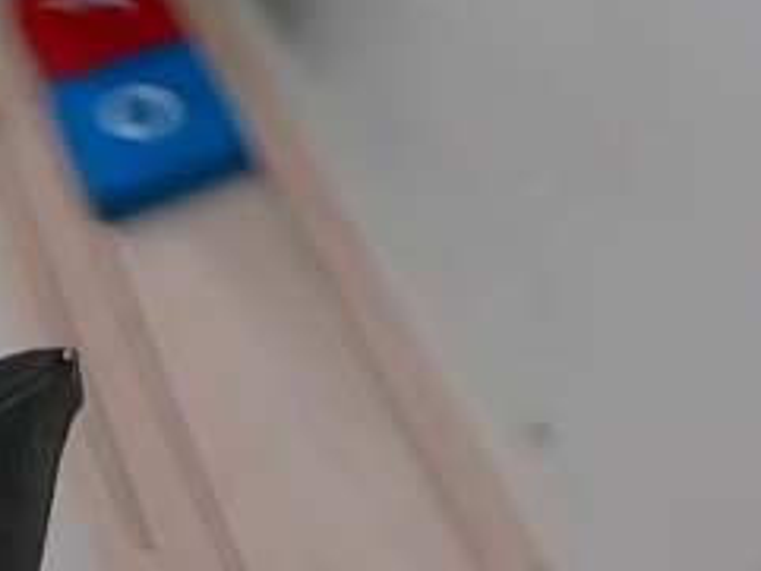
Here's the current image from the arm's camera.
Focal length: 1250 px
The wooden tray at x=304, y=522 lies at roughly 0.20 m from the camera.
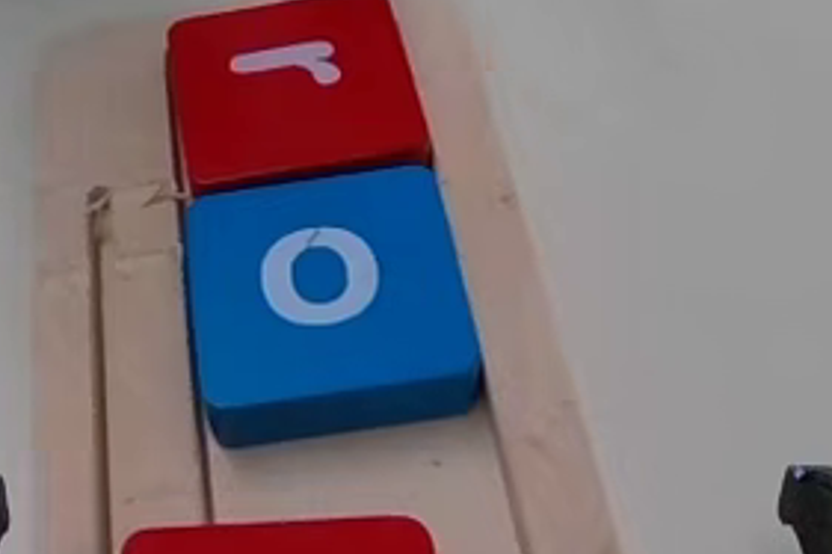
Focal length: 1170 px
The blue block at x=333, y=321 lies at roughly 0.14 m from the camera.
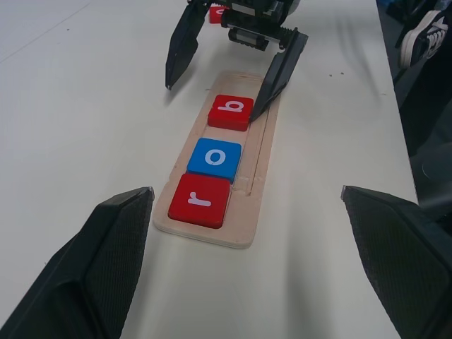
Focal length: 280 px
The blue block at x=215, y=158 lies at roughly 0.18 m from the camera.
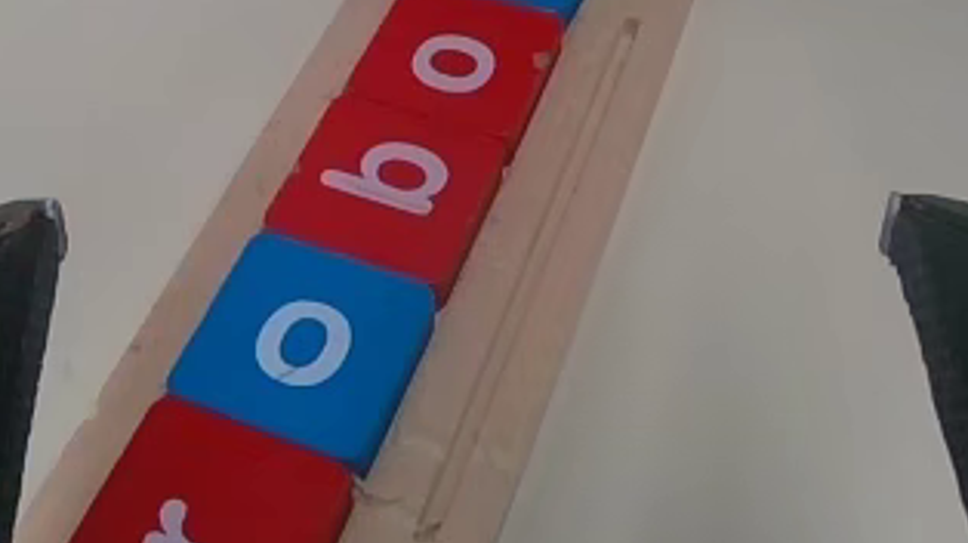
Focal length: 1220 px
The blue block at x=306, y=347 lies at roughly 0.17 m from the camera.
